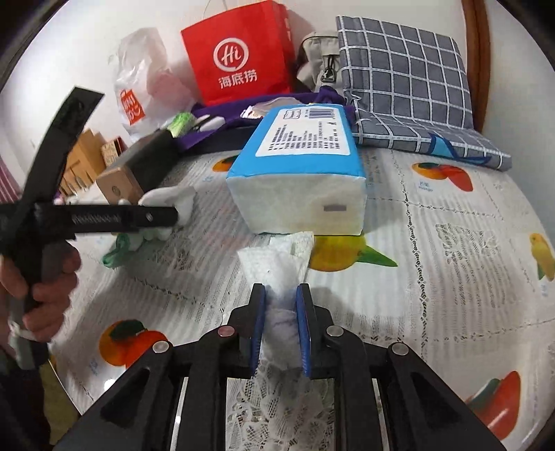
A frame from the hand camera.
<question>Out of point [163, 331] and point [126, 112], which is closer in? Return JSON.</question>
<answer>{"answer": "point [163, 331]"}</answer>
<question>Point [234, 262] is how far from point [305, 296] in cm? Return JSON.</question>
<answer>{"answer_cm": 7.0}</answer>
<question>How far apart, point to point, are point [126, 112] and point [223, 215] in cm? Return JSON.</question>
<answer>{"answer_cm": 52.4}</answer>
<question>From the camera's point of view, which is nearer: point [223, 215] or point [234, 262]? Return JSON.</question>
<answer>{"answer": "point [234, 262]"}</answer>
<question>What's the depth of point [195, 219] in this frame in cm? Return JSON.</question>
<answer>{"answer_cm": 19.6}</answer>
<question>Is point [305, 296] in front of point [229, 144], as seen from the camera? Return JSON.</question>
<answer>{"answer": true}</answer>
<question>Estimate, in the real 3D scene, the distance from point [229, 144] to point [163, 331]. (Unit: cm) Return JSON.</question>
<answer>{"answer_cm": 25.6}</answer>
